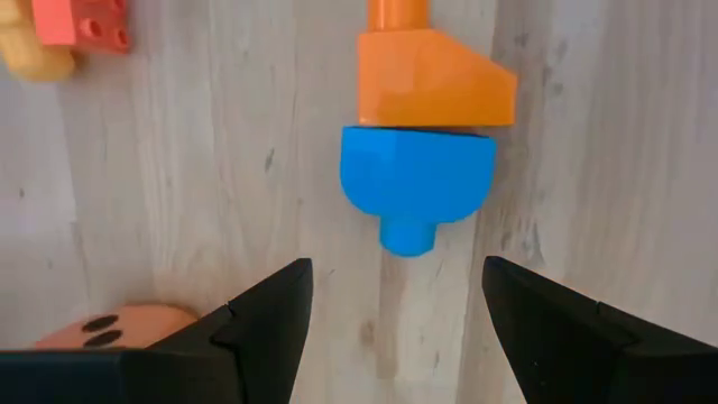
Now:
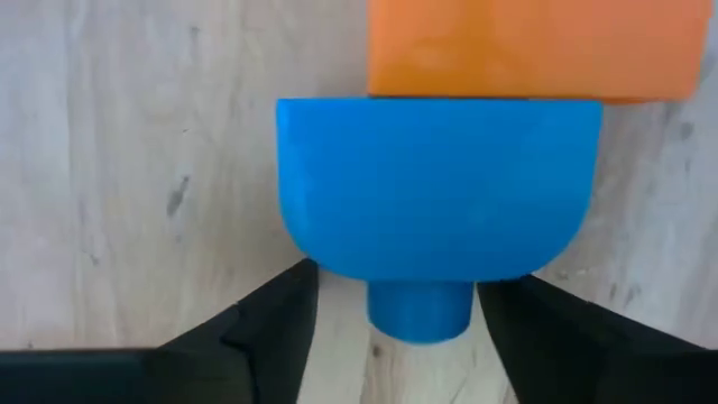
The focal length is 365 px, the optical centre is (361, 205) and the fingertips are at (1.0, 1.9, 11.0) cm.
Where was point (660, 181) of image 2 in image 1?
[547, 122]
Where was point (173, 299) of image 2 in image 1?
[270, 221]
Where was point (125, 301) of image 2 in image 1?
[245, 223]
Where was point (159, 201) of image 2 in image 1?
[260, 163]
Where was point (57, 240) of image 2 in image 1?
[210, 190]
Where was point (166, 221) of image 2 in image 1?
[264, 175]
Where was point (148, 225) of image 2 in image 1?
[255, 177]
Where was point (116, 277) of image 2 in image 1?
[240, 210]
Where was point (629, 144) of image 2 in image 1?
[524, 100]
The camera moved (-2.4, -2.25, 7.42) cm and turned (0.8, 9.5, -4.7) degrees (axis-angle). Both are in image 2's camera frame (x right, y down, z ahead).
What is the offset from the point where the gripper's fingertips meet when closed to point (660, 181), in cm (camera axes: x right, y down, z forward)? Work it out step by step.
Match in image 1: (547, 122)
Lens distortion: small
Corrected for the turn = (547, 122) rotated by (-0.8, -9.5, 4.7) degrees = (481, 145)
Disparity in x = 481 − 660 = -179 px
Pixels from centre = 481 − 361 = 120 px
Depth = (focal length × move right − pixels from centre × move ahead) / disparity = (365 × (-2.4) − 120 × 7.42) / (-179) = (-876 − 890.4) / (-179) = -1766.4 / (-179) = 9.9 cm
Right of the camera = (x − centre x) × depth / focal length = (660 − 361) × 9.9 / 365 = 8.1 cm
Down from the camera = (y − centre y) × depth / focal length = (181 − 205) × 9.9 / 365 = -0.7 cm
Offset = (right, down, depth) − fingertips = (8.1, -0.7, 9.9) − (1.0, 1.9, 11.0) = (7.1, -2.6, -1.1) cm
Between the fingers? no
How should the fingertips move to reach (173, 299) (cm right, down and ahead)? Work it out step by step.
Match in image 1: (270, 221)
Lens distortion: small
Corrected for the turn = (270, 221) rotated by (-0.8, -9.5, 4.7) degrees = (201, 217)
Disparity in y = 217 − 299 = -82 px
Pixels from centre = 217 − 205 = 12 px
Depth = (focal length × move down − pixels from centre × move ahead) / disparity = (365 × (-2.25) − 12 × 7.42) / (-82) = (-821.25 − 89.04) / (-82) = -910.29 / (-82) = 11.1 cm
Right of the camera = (x − centre x) × depth / focal length = (173 − 361) × 11.1 / 365 = -5.7 cm
Down from the camera = (y − centre y) × depth / focal length = (299 − 205) × 11.1 / 365 = 2.9 cm
Offset = (right, down, depth) − fingertips = (-5.7, 2.9, 11.1) − (1.0, 1.9, 11.0) = (-6.7, 1.0, 0.1) cm
Between the fingers? no
